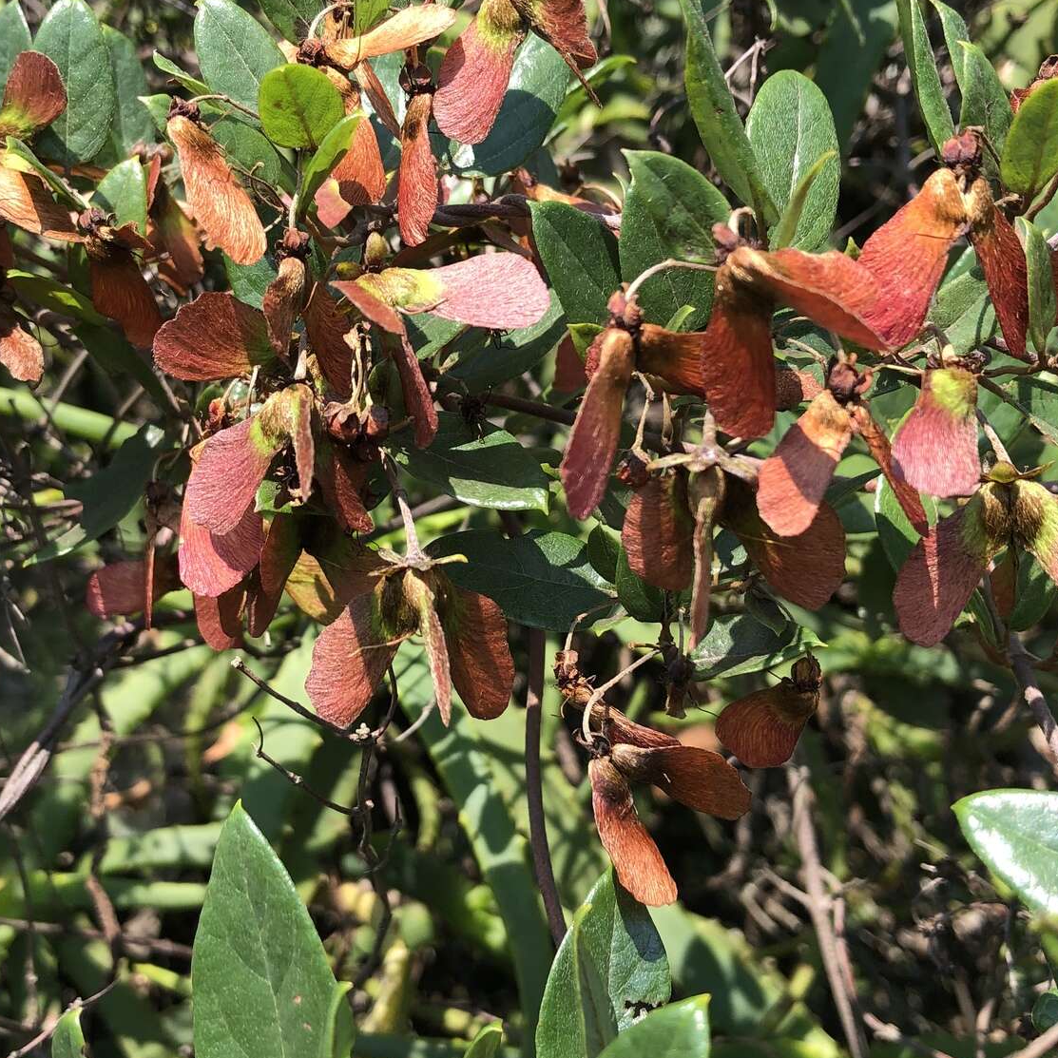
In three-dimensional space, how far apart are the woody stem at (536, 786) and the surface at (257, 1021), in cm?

5.7

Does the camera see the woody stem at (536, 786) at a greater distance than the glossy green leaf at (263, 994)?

yes

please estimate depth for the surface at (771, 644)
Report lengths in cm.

25.8

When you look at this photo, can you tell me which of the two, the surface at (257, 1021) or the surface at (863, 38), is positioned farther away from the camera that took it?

surface at (863, 38)

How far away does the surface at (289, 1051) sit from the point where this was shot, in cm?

23.4

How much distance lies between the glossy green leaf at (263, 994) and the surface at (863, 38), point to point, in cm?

19.9

